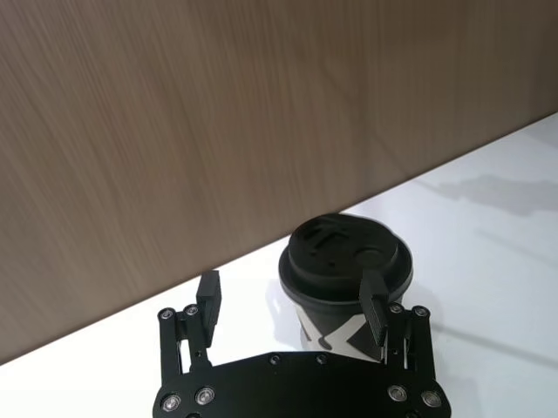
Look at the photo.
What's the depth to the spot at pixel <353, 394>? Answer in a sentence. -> The camera is 4 inches from the spot at pixel <353, 394>.
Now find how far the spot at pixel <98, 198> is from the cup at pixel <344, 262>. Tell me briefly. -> Close to 9 inches.
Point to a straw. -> The camera can't see the straw from here.
